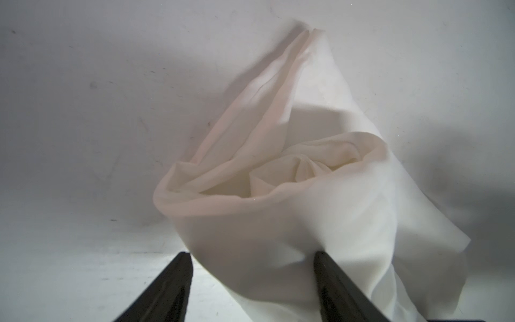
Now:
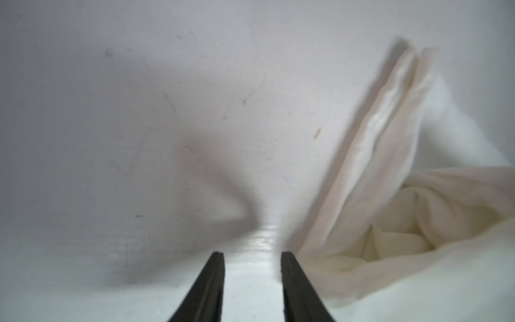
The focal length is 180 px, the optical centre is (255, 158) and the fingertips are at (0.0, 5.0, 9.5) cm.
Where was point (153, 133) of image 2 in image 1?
[128, 150]
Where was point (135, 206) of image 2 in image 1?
[110, 212]
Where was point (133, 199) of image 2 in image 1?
[109, 206]
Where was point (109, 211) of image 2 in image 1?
[87, 216]
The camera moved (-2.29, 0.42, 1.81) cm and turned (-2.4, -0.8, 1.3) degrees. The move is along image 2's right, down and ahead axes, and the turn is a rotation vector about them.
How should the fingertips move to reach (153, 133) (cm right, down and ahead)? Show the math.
In image 1: (128, 150)
Lens distortion: small
With the camera's turn undone = (128, 150) rotated by (2.4, 0.8, -1.3) degrees = (131, 145)
Shift in x = 131 - 153 = -22 px
Pixels from centre = 131 - 255 = -124 px
Depth = (focal length * move right - pixels from centre * move ahead) / shift = (180 * (-2.29) - (-124) * 1.81) / (-22) = (-412.2 - (-224.44)) / (-22) = -187.76 / (-22) = 8.5 cm
Right of the camera = (x - centre x) * depth / focal length = (153 - 255) * 8.5 / 180 = -4.8 cm
Down from the camera = (y - centre y) * depth / focal length = (133 - 158) * 8.5 / 180 = -1.2 cm
Offset = (right, down, depth) - fingertips = (-4.8, -1.2, 8.5) - (0.0, 5.0, 9.5) = (-4.8, -6.2, -1.0) cm
Between the fingers? no
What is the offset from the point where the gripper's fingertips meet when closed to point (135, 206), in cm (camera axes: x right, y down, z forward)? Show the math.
In image 1: (110, 212)
Lens distortion: small
With the camera's turn undone = (110, 212) rotated by (2.4, 0.8, -1.3) degrees = (117, 206)
Shift in x = 117 - 135 = -18 px
Pixels from centre = 117 - 255 = -138 px
Depth = (focal length * move right - pixels from centre * move ahead) / shift = (180 * (-2.29) - (-138) * 1.81) / (-18) = (-412.2 - (-249.78)) / (-18) = -162.42 / (-18) = 9.0 cm
Right of the camera = (x - centre x) * depth / focal length = (135 - 255) * 9.0 / 180 = -6.0 cm
Down from the camera = (y - centre y) * depth / focal length = (206 - 158) * 9.0 / 180 = 2.4 cm
Offset = (right, down, depth) - fingertips = (-6.0, 2.4, 9.0) - (0.0, 5.0, 9.5) = (-6.0, -2.6, -0.5) cm
Between the fingers? no
